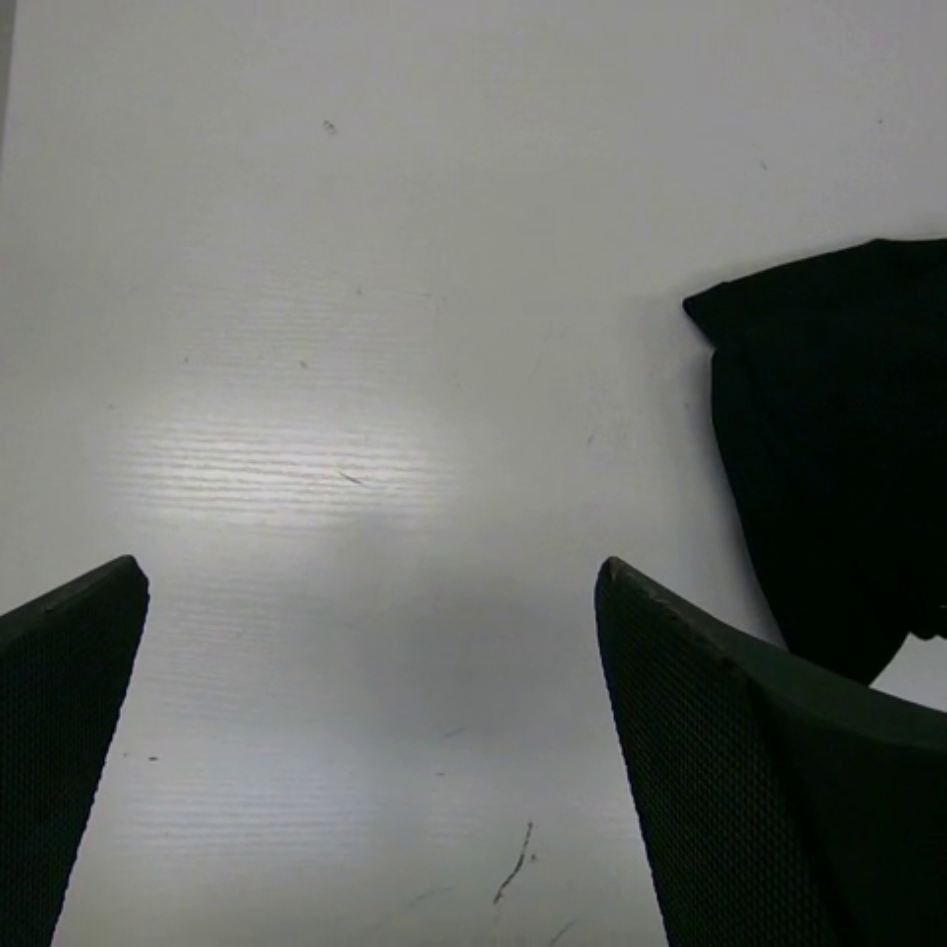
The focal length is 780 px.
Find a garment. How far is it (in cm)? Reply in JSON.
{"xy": [873, 360], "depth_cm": 36.8}
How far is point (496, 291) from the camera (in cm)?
36.9
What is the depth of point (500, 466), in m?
0.36
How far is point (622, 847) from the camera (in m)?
0.36
